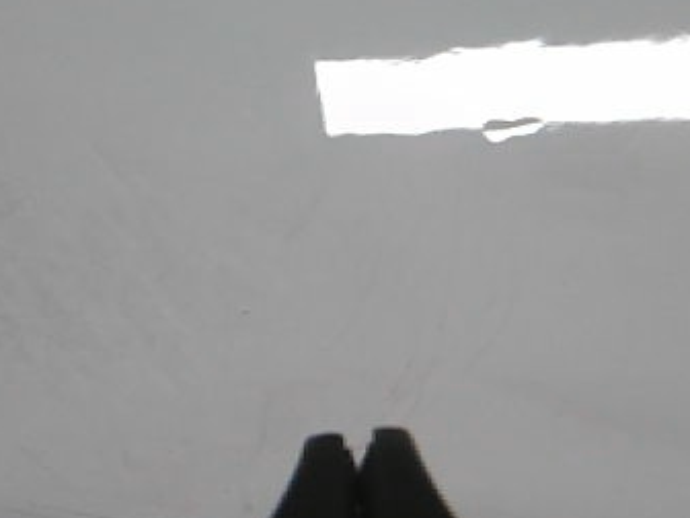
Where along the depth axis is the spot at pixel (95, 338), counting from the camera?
About 32.5 cm from the camera.

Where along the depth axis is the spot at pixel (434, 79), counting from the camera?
About 33.1 cm from the camera.

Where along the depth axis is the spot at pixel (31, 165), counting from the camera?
About 34.9 cm from the camera.

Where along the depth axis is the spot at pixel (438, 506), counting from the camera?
About 9.4 cm from the camera.

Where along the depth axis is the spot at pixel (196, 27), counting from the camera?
About 35.4 cm from the camera.

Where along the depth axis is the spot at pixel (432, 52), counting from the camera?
About 33.4 cm from the camera.

